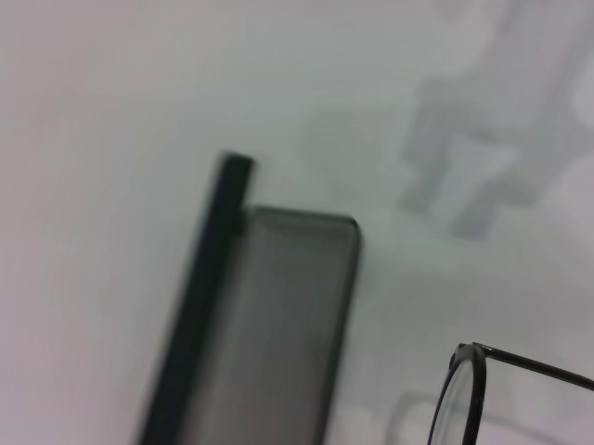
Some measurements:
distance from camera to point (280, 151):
13.1in
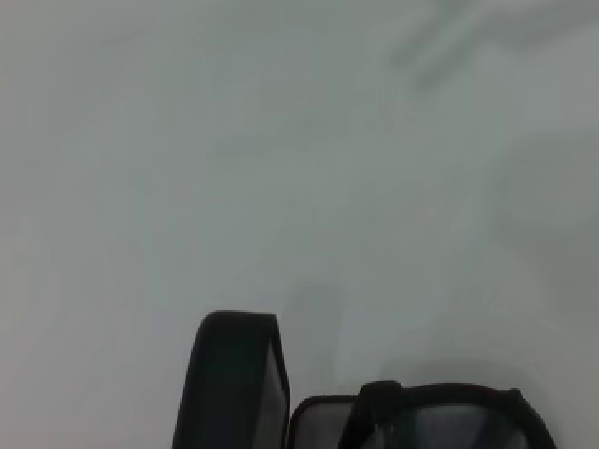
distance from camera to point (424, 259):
11.1in
